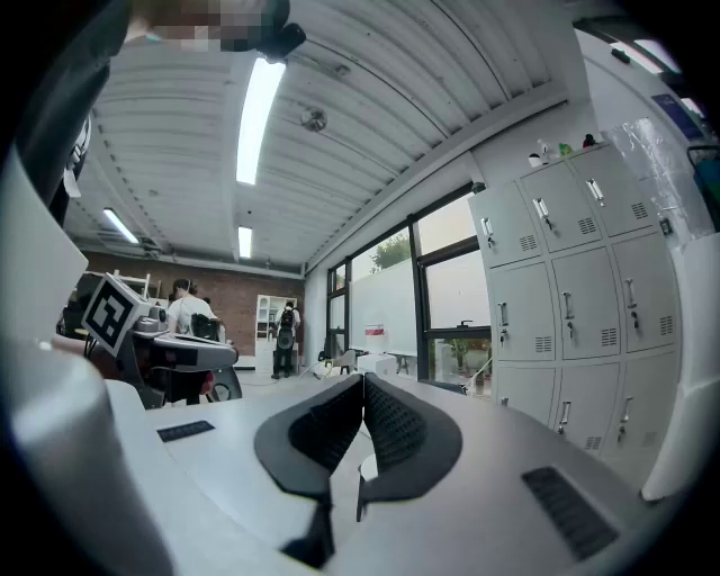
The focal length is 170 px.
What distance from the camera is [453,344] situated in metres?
1.639

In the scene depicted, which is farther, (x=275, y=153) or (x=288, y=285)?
(x=288, y=285)

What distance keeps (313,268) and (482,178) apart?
4.023 m

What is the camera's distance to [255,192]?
201.4 centimetres

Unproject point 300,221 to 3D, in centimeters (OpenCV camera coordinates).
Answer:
(-110.5, -121.1, 280.1)

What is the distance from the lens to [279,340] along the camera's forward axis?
343.5 cm

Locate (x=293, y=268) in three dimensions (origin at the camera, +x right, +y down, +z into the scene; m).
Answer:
(-1.999, -0.595, 4.624)

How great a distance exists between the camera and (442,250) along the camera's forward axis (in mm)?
1791

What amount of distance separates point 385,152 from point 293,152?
1.044 metres

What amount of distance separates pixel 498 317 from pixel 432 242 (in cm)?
150.0

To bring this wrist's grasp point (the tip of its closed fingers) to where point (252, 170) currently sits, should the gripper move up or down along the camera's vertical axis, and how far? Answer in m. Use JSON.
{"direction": "up", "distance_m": 1.234}

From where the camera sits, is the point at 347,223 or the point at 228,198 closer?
the point at 228,198

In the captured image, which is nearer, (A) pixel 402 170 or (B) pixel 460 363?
(B) pixel 460 363

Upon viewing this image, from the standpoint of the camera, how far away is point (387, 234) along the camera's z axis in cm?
266.1

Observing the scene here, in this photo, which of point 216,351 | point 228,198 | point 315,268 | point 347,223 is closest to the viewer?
point 216,351

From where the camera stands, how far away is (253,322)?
3.813 meters

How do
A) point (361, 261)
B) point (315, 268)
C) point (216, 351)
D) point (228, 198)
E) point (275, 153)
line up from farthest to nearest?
point (315, 268), point (361, 261), point (228, 198), point (275, 153), point (216, 351)

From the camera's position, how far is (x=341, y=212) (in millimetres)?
2648

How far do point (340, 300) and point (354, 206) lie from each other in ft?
6.408

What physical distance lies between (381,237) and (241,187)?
227.4cm

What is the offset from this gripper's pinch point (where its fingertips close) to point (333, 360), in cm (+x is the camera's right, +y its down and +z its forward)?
(-46.6, 108.9, 247.0)

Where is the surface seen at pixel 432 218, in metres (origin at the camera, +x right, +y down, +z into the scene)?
(0.901, -0.915, 2.027)

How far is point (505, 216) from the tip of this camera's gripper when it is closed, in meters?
1.051

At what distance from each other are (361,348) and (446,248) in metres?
2.123

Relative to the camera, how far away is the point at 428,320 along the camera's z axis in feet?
6.174

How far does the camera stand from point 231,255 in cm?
369.4

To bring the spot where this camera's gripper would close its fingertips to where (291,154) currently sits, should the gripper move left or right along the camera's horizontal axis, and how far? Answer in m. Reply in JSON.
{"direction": "left", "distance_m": 0.802}
